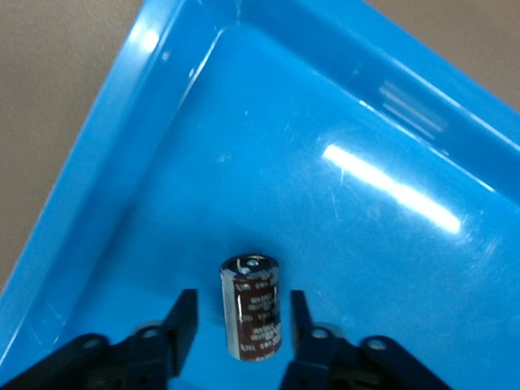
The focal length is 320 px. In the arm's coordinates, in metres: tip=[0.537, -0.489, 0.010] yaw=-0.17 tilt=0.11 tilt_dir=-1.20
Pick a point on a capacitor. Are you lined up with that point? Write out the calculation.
Capacitor: at (248, 275)
Going straight down, the gripper lands at: (242, 317)
Error right in the picture ≈ 0.003 m
Error up in the picture ≈ 0.027 m
Picture right, in the arm's axes = (cos(yaw), sin(yaw)) = (cos(-0.17), sin(-0.17)) = (0.986, -0.169)
Picture up, in the arm's axes = (-sin(yaw), cos(yaw)) = (0.169, 0.986)
Move = error right × picture right + error up × picture up = 0.003 × (0.986, -0.169) + 0.027 × (0.169, 0.986) = (0.008, 0.026) m
New position = tip + move = (0.537, -0.489) + (0.008, 0.026) = (0.545, -0.463) m
Length of the move = √(0.008² + 0.026²) = 0.027 m
Lined up (within 0.02 m)? 0.027 ≥ 0.02, so no
